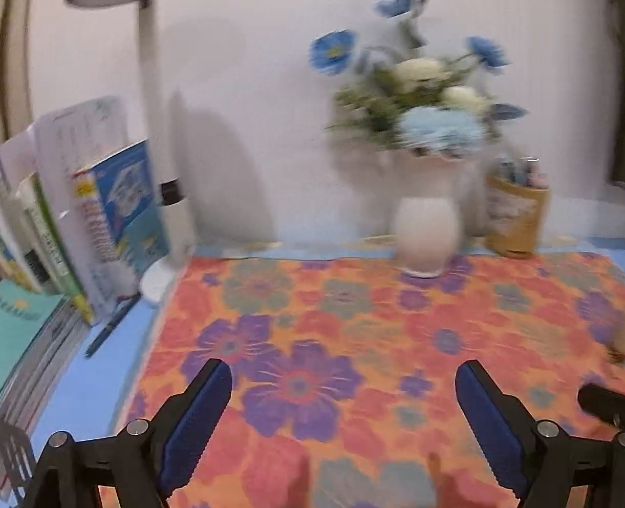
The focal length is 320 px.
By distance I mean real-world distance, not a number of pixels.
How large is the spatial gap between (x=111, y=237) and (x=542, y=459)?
0.480 meters

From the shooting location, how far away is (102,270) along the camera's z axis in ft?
1.248

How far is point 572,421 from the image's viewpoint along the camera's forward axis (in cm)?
18.9

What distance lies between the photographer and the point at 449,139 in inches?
11.91

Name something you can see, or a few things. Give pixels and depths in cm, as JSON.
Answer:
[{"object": "floral tablecloth", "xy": [395, 324], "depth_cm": 33.6}, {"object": "lamp", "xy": [152, 104], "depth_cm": 41.8}]

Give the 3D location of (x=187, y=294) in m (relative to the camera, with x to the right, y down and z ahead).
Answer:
(-0.164, 0.050, 0.387)

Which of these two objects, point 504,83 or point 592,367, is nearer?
point 592,367

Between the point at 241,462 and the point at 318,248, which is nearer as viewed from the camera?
the point at 241,462

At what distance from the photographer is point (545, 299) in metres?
0.339

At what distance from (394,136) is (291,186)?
0.199 metres

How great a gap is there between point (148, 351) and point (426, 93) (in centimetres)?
45.0

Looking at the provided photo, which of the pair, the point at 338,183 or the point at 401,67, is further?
the point at 338,183

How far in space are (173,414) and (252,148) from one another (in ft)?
1.434

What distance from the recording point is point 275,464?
20.9cm

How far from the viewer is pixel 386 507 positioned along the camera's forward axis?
0.169 meters

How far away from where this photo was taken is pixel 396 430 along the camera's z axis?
22.7 cm

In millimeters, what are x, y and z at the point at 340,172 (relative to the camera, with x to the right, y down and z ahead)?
(42, -125, 473)

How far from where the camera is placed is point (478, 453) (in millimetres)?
192
